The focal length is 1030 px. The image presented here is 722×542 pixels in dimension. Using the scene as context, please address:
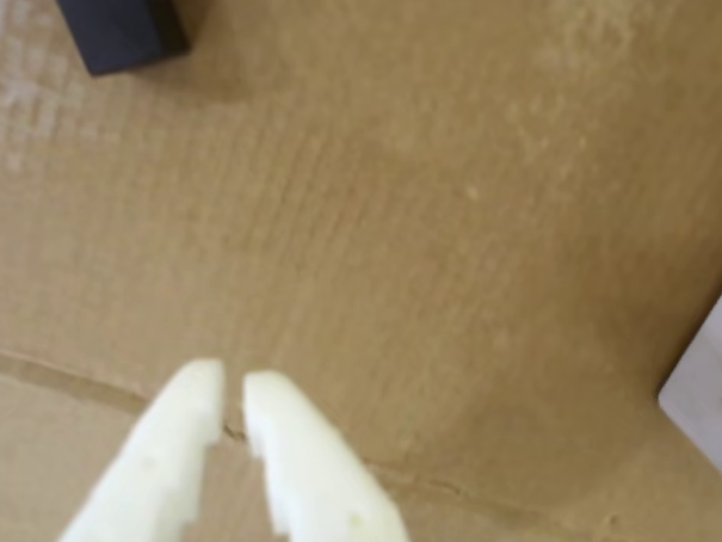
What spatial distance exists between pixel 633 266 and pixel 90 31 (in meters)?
0.10

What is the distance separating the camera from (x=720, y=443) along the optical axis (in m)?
0.19

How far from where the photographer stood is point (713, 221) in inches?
7.33

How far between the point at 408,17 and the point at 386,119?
1.8 centimetres

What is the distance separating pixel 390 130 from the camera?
17.5 centimetres

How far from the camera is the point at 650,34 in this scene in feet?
0.56

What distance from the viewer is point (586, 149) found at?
0.18 meters

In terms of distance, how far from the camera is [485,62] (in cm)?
17.1

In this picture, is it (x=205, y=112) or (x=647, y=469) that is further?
(x=647, y=469)

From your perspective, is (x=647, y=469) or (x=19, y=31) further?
(x=647, y=469)

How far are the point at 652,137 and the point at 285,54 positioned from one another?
2.60 inches

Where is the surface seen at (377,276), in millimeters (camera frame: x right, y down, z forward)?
(3, 1, 186)

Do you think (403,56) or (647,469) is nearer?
(403,56)

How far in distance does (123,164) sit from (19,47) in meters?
0.03

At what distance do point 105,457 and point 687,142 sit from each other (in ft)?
0.42

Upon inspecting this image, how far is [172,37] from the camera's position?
0.510 ft

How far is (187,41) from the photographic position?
166 mm

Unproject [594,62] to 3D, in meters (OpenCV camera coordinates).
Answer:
(0.040, -0.036, 0.173)

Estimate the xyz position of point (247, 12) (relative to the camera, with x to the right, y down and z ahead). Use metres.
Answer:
(-0.019, -0.043, 0.166)

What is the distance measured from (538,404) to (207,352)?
0.217 ft

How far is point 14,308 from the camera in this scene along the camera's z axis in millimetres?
189
